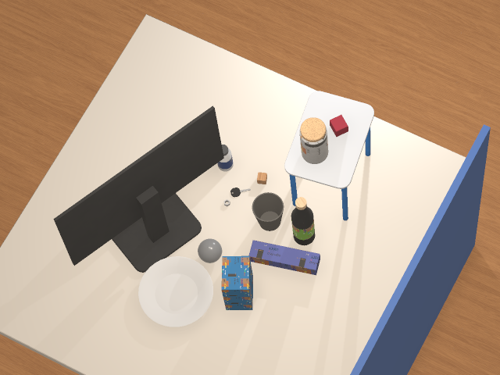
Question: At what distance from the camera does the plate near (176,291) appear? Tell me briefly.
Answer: 4.85 m.

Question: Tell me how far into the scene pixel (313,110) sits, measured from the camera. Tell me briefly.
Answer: The depth is 4.76 m.

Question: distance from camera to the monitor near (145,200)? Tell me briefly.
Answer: The monitor near (145,200) sits about 4.66 m away.

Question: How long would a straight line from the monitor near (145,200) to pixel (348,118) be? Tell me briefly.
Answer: The distance is about 0.58 m.

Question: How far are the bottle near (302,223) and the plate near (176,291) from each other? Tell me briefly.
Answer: Roughly 0.40 m in a straight line.

